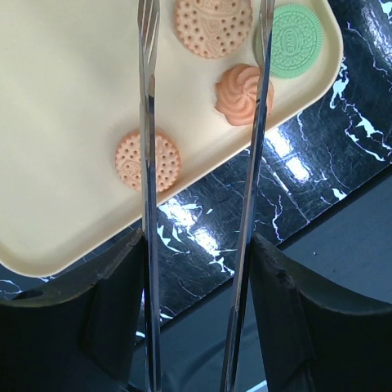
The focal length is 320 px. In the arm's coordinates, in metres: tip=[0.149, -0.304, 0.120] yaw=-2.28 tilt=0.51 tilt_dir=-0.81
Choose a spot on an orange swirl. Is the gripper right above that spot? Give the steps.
Orange swirl: at (242, 93)
Where the gripper would land: (191, 180)
Error right in the image ≈ 0.033 m
Error up in the image ≈ 0.063 m
Image right, in the arm's axes = (cos(yaw), sin(yaw)) = (cos(-2.28), sin(-2.28)) = (-0.651, -0.759)
Image up, in the arm's axes = (-sin(yaw), cos(yaw)) = (0.759, -0.651)
Move = error right × image right + error up × image up = 0.033 × (-0.651, -0.759) + 0.063 × (0.759, -0.651) = (0.026, -0.066) m
New position = tip + move = (0.149, -0.304) + (0.026, -0.066) = (0.175, -0.370) m
Distance to move = √(0.026² + (-0.066)²) = 0.071 m
Lined up (within 0.02 m)? 0.071 ≥ 0.02, so no
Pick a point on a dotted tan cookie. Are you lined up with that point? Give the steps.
Dotted tan cookie: at (168, 161)
Where the gripper would land: (191, 180)
Error right in the image ≈ -0.017 m
Error up in the image ≈ 0.015 m
Image right, in the arm's axes = (cos(yaw), sin(yaw)) = (cos(-2.28), sin(-2.28)) = (-0.651, -0.759)
Image up, in the arm's axes = (-sin(yaw), cos(yaw)) = (0.759, -0.651)
Move = error right × image right + error up × image up = -0.017 × (-0.651, -0.759) + 0.015 × (0.759, -0.651) = (0.022, 0.003) m
New position = tip + move = (0.149, -0.304) + (0.022, 0.003) = (0.171, -0.301) m
Distance to move = √(0.022² + 0.003²) = 0.022 m
Lined up (within 0.02 m)? 0.022 ≥ 0.02, so no
